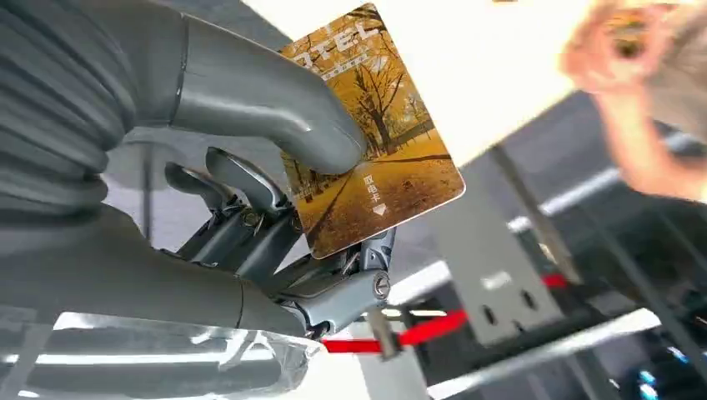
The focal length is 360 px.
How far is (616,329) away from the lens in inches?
28.96

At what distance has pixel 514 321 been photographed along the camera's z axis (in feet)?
2.715

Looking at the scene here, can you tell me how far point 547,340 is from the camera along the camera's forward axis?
77.6 cm

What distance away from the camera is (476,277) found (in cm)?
92.2

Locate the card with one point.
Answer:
[376,142]

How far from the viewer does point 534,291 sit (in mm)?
843

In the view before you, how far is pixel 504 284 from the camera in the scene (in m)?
0.883
